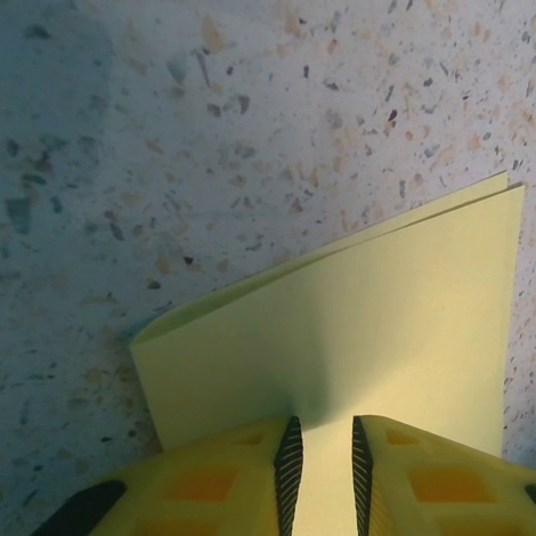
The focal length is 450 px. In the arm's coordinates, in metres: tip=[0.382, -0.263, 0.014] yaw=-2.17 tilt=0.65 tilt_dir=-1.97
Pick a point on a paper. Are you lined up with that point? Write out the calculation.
Paper: pixel (387, 324)
Where the gripper would land if lowered straight down: (311, 425)
Gap right in the image ≈ 0.021 m
Gap up in the image ≈ 0.018 m
Image right, in the arm's axes = (cos(yaw), sin(yaw)) = (cos(-2.17), sin(-2.17)) = (-0.564, -0.826)
Image up, in the arm's axes = (-sin(yaw), cos(yaw)) = (0.826, -0.564)
Move = gap right × image right + gap up × image up = 0.021 × (-0.564, -0.826) + 0.018 × (0.826, -0.564) = (0.003, -0.027) m
Goal = tip + move = (0.382, -0.263) + (0.003, -0.027) = (0.385, -0.290) m
Distance to move = √(0.003² + (-0.027)²) = 0.027 m
Lined up (within 0.02 m)? 0.027 ≥ 0.02, so no
